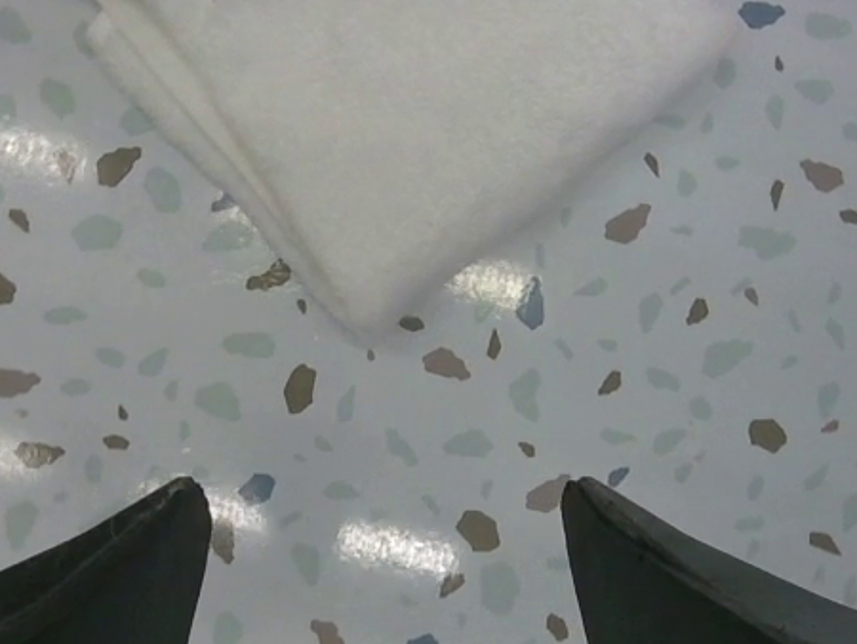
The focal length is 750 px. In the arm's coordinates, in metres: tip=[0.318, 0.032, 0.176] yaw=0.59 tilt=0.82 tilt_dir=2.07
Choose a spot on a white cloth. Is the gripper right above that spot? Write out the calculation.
White cloth: at (395, 94)
Going straight down, the gripper lands at: (350, 418)
Offset right in the image ≈ 0.016 m
Offset up in the image ≈ 0.121 m
Image right, in the arm's axes = (cos(yaw), sin(yaw)) = (cos(0.59), sin(0.59)) = (0.831, 0.556)
Image up, in the arm's axes = (-sin(yaw), cos(yaw)) = (-0.556, 0.831)
Move = offset right × image right + offset up × image up = 0.016 × (0.831, 0.556) + 0.121 × (-0.556, 0.831) = (-0.054, 0.109) m
New position = tip + move = (0.318, 0.032) + (-0.054, 0.109) = (0.264, 0.141) m
Length of the move = √((-0.054)² + 0.109²) = 0.122 m
Lined up (within 0.02 m)? 0.122 ≥ 0.02, so no
